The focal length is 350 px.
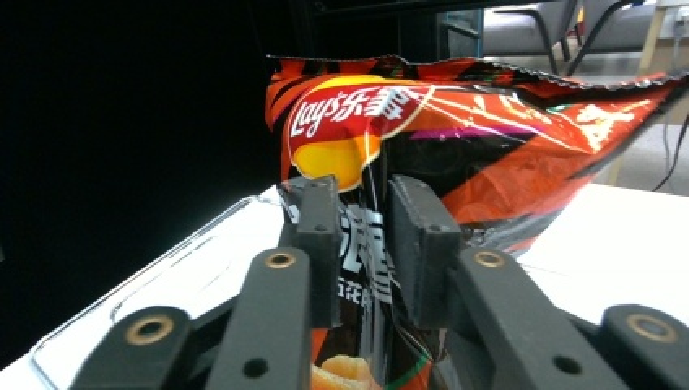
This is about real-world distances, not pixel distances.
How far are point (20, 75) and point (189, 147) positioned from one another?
0.393 meters

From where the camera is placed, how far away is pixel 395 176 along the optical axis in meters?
0.113

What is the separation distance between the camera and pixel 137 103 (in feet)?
2.959

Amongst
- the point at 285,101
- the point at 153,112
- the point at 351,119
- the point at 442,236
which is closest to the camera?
the point at 442,236

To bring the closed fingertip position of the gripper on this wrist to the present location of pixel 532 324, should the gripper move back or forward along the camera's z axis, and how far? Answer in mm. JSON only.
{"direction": "back", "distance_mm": 55}

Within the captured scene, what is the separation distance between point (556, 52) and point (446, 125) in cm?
346.5

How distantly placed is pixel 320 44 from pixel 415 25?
342 mm

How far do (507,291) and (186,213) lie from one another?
113.1 centimetres

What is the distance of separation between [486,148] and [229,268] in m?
0.269

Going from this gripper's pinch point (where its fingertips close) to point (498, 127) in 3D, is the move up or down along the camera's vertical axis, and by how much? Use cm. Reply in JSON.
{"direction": "up", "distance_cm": 2.7}

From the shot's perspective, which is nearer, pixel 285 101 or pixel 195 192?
pixel 285 101

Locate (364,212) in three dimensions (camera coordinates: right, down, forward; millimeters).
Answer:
(7, 6, 113)

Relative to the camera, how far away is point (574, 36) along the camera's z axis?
295.7 cm

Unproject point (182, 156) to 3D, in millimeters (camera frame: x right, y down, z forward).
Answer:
(-469, -110, 1027)

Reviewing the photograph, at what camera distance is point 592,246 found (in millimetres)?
272

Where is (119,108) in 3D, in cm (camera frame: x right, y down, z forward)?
(-55.6, -21.5, 87.1)

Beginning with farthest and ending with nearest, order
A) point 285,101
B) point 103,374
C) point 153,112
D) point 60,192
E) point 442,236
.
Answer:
point 153,112 > point 60,192 > point 285,101 > point 442,236 > point 103,374

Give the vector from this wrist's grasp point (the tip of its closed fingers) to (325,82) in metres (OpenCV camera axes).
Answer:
(-0.016, -0.053, 0.032)

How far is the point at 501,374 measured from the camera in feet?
0.184

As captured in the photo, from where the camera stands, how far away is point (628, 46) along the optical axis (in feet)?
7.489

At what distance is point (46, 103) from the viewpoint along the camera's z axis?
761 millimetres

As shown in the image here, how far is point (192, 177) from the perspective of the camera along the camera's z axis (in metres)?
1.066

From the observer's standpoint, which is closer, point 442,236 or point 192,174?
point 442,236

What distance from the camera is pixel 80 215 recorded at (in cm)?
85.2

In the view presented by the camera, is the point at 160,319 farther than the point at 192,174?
No

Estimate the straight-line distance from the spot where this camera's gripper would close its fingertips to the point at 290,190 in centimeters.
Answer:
4.1

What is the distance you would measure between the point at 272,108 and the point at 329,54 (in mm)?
1268
